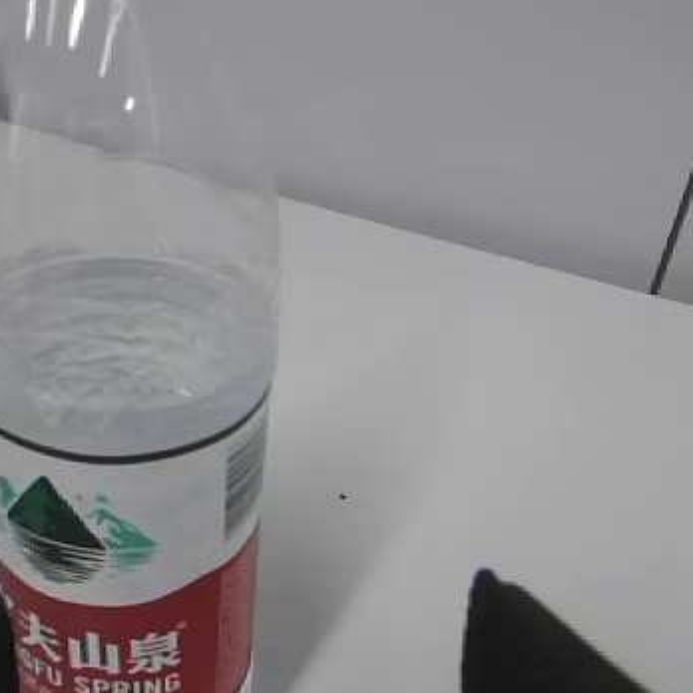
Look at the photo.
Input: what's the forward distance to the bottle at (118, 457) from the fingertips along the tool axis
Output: 5.7 cm
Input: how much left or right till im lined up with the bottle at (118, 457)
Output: left: 2.1 cm
